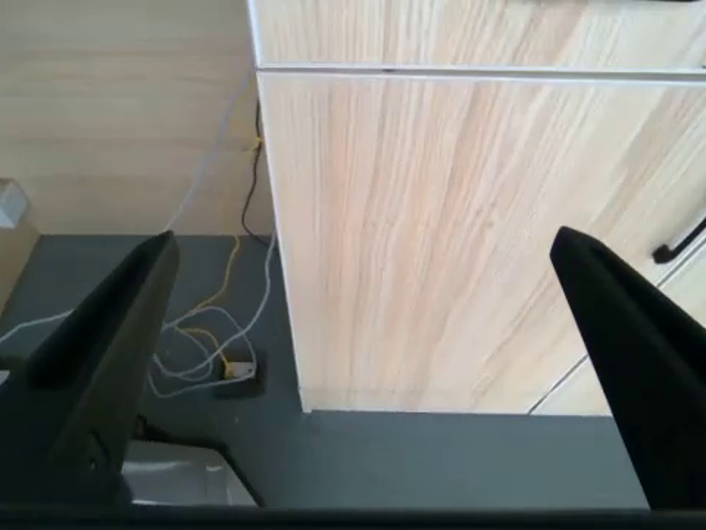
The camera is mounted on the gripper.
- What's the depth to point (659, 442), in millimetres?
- Point (659, 442) sits about 89 millimetres away.
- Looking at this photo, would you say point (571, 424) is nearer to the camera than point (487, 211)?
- no
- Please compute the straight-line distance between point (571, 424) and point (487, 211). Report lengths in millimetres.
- Around 760 millimetres.
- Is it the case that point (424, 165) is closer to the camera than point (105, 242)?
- yes
